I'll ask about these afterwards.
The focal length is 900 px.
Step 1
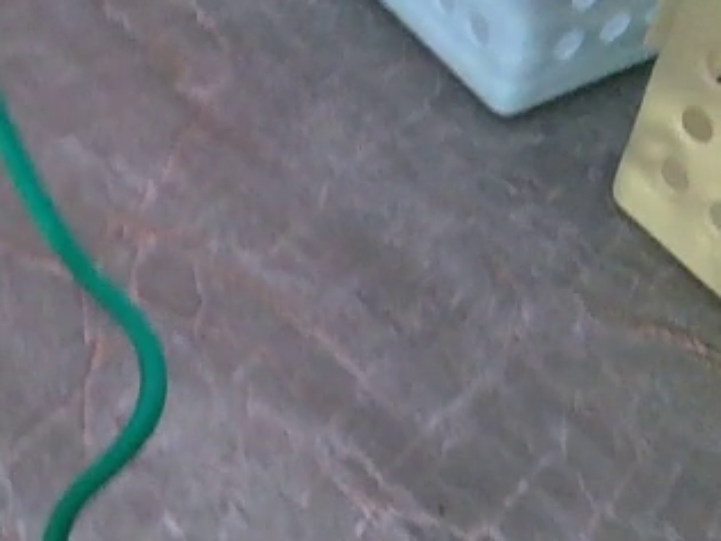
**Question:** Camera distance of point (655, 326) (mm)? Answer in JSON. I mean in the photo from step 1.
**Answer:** {"estimate_mm": 209}

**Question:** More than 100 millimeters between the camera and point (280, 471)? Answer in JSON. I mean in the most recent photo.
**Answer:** {"estimate": true}

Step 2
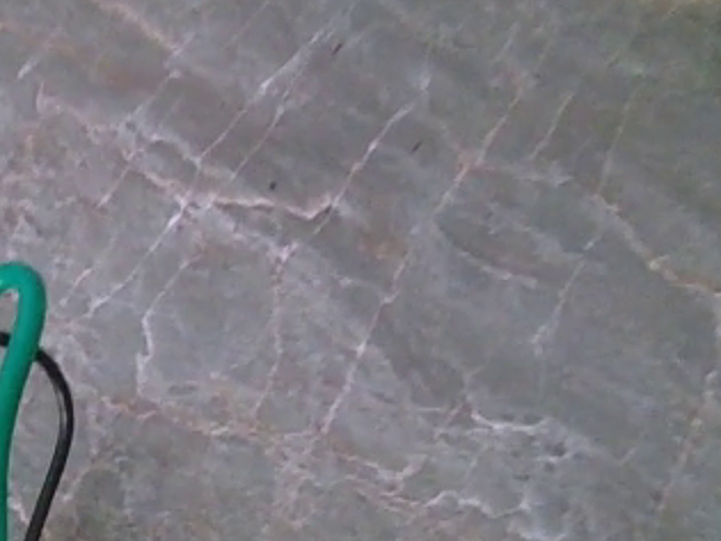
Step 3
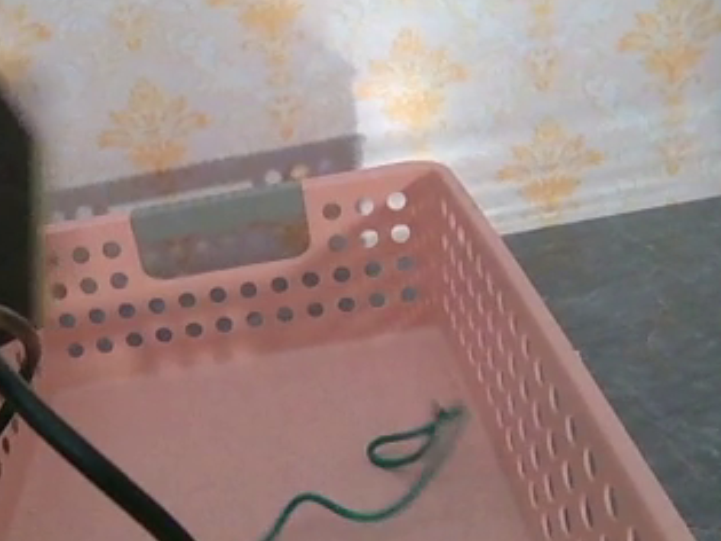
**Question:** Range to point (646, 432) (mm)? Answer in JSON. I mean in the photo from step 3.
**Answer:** {"estimate_mm": 358}

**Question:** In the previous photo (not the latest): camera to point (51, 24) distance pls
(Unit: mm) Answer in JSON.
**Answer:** {"estimate_mm": 156}

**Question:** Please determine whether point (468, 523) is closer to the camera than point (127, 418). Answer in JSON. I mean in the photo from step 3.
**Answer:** {"estimate": true}

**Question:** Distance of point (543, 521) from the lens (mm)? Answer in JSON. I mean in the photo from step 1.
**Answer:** {"estimate_mm": 179}

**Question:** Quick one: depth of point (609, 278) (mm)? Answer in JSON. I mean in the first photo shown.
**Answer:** {"estimate_mm": 216}

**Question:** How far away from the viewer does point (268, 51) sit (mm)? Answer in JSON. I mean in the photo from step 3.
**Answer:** {"estimate_mm": 471}

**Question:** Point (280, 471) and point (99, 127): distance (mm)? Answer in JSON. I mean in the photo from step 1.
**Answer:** {"estimate_mm": 111}

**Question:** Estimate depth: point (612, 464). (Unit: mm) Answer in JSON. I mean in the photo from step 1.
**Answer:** {"estimate_mm": 187}

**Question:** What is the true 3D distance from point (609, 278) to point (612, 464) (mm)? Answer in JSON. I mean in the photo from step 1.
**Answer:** {"estimate_mm": 48}

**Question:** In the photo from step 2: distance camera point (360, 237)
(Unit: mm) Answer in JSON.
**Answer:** {"estimate_mm": 138}

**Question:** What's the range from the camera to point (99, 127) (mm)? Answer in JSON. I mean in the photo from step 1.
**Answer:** {"estimate_mm": 237}

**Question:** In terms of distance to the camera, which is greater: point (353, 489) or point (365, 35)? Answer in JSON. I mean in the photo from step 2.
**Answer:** {"estimate": "point (365, 35)"}

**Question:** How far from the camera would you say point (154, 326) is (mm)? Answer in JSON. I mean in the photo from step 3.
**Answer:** {"estimate_mm": 419}

